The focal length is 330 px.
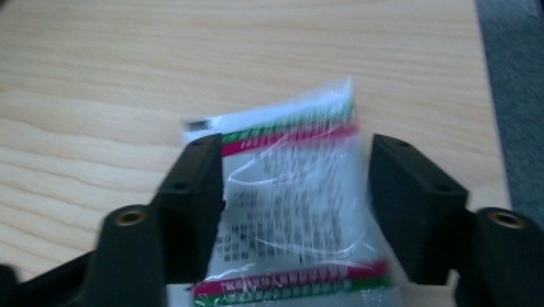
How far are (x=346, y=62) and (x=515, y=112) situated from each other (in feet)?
3.401

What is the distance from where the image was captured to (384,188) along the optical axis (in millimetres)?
90

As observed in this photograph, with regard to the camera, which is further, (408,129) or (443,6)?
(443,6)

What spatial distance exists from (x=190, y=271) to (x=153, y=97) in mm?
99

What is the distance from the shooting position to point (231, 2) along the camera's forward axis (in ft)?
0.603

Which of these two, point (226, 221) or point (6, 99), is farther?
point (6, 99)

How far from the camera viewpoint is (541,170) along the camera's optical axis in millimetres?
862

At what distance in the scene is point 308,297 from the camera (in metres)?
0.102

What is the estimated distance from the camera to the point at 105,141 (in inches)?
5.51

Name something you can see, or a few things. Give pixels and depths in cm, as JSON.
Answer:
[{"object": "small plastic packet", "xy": [294, 215], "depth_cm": 9.7}]

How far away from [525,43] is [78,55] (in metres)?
1.336

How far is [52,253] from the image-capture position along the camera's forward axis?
0.381 ft

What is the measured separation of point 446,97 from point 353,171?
0.228 feet

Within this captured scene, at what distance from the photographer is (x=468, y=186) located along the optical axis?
0.397 ft

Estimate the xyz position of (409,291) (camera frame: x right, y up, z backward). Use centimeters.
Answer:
(4.2, -4.2, -10.2)

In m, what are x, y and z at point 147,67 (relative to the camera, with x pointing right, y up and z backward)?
(-0.062, 0.043, -0.161)

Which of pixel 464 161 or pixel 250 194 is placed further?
pixel 464 161

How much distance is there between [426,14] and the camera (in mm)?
169
